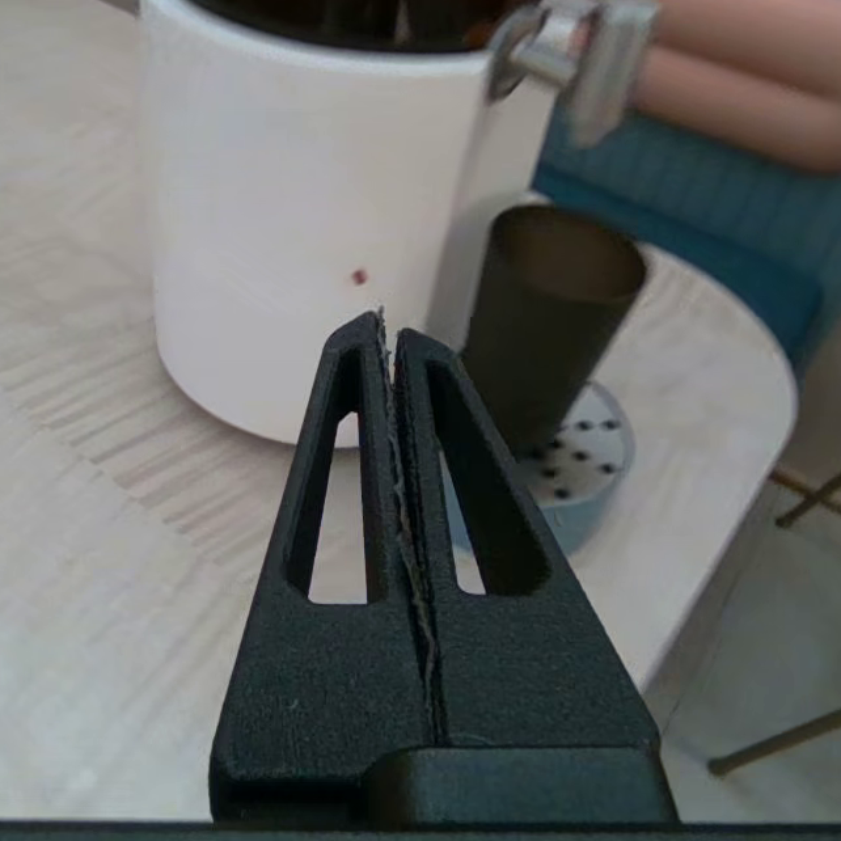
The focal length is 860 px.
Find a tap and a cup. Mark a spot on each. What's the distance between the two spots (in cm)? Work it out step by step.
Tap: at (594, 43), depth ≈ 33.4 cm
Cup: at (546, 316), depth ≈ 37.7 cm
Gap in the image plane ≈ 10.4 cm
Depth gap = 37.7 - 33.4 = 4.3 cm
Straight-line distance = sqrt(gap in the image plane^2 + depth gap^2) = sqrt(10.4^2 + 4.3^2) = 11.3 cm
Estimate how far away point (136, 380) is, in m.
0.540
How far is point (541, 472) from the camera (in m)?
0.441
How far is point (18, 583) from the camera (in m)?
0.424
